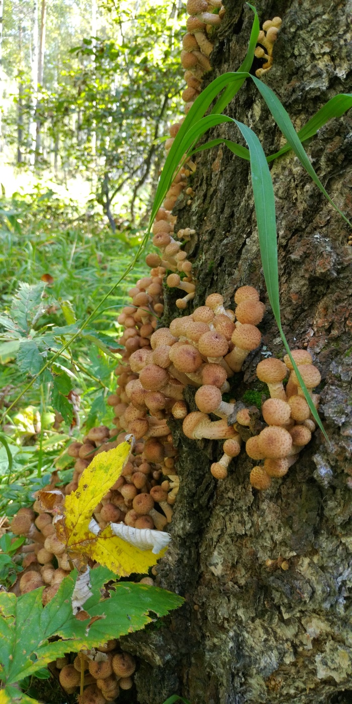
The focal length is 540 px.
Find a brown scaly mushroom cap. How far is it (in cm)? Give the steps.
Pixel: (272, 376)
Edge pixels: (267, 357), (282, 400)
Span in pixels = √((282 − 267)² + (400 − 357)²) = 46 px
True span ≈ 3.3 cm
Depth = focal length × true span / span in pixels = 540 × 3.3 / 46 = 38.7 cm
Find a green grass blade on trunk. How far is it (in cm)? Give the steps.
Pixel: (270, 238)
Edge pixels: (242, 122), (327, 438)
Span in pixels = √((327 − 242)² + (438 − 122)²) = 327 px
True span ≈ 20.7 cm
Depth = focal length × true span / span in pixels = 540 × 20.7 / 327 = 34.2 cm
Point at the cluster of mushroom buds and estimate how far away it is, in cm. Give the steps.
Pixel: (281, 417)
Edge pixels: (263, 489), (298, 349)
Span in pixels = √((298 − 263)² + (489 − 349)²) = 144 px
True span ≈ 10.1 cm
Depth = focal length × true span / span in pixels = 540 × 10.1 / 144 = 37.9 cm
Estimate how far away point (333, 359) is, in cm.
41.0
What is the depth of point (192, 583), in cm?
48.5
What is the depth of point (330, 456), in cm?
38.2
